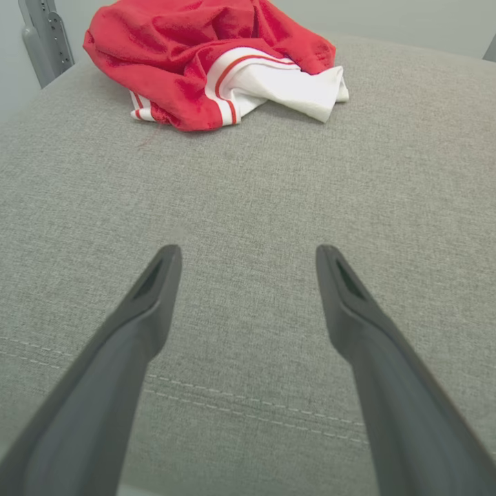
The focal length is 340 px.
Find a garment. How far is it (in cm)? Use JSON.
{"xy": [206, 57], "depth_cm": 26.3}
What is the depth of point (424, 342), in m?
0.175
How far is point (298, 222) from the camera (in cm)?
21.0
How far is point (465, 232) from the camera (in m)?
0.210
